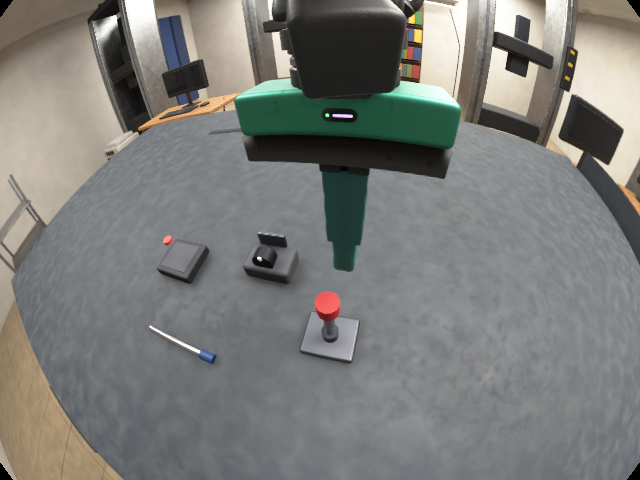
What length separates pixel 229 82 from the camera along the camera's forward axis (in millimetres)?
5081

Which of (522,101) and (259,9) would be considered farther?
(522,101)

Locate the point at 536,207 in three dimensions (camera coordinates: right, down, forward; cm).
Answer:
(75.0, -11.3, 56.3)

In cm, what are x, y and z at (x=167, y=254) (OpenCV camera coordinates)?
(-37.5, 3.6, 49.2)

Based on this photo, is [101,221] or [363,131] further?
[101,221]

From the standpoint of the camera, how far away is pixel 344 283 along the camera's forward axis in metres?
0.451

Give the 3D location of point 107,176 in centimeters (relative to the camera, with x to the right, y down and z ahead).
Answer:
(-130.1, -38.9, 98.3)

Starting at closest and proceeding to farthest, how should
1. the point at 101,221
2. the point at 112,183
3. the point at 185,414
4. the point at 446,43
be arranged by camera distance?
the point at 185,414 → the point at 101,221 → the point at 112,183 → the point at 446,43

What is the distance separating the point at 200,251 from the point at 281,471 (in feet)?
1.553

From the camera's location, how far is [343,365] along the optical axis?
13.63 inches

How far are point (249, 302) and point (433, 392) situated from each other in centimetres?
37.4

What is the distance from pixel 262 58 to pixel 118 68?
255.5 cm

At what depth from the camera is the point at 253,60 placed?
94.56 inches

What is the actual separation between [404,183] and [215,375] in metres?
0.675

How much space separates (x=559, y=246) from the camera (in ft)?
1.472

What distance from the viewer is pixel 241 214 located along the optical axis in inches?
23.95

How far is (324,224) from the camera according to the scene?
56.1 centimetres

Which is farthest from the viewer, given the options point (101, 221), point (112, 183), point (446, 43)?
point (446, 43)

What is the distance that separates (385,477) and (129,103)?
4.850 m

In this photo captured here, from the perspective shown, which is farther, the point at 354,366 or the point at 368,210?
the point at 368,210

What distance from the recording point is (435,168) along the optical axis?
121 mm

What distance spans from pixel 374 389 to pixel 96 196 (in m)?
1.466

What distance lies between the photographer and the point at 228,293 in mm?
450
